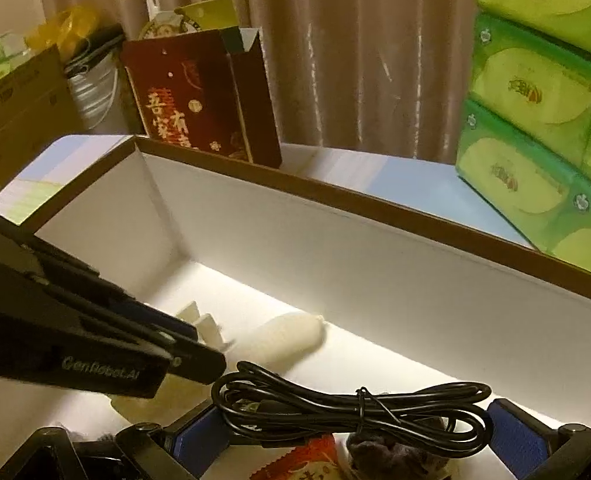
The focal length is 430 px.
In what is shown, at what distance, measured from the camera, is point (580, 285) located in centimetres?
14.8

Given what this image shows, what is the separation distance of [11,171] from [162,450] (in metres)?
1.241

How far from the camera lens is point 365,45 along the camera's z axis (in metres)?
1.218

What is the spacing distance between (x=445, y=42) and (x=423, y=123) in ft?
0.905

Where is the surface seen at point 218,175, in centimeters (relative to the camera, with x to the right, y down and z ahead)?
(-4.6, -3.9, 25.7)

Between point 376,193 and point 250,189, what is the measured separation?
0.178 meters

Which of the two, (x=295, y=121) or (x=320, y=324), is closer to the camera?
(x=320, y=324)

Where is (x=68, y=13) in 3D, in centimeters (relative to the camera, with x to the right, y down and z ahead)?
(-87.3, -86.7, 132.1)

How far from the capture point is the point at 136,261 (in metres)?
0.329

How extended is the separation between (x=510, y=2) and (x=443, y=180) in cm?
18.5

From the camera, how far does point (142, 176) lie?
30.9 centimetres

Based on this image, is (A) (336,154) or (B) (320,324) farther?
(A) (336,154)

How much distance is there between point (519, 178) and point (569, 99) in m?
0.085

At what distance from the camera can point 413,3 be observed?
1037mm

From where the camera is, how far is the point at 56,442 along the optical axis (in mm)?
76

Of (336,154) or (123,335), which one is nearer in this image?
(123,335)

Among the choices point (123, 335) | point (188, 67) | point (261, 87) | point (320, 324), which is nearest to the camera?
point (123, 335)

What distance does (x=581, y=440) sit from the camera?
7.2 cm

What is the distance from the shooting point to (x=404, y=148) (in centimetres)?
135.6

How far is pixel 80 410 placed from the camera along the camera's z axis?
0.879ft

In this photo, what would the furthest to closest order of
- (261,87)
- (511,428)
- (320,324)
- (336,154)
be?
(336,154), (261,87), (320,324), (511,428)

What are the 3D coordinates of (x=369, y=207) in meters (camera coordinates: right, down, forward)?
(0.034, -0.015, 0.198)

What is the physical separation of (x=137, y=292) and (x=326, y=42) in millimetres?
1098
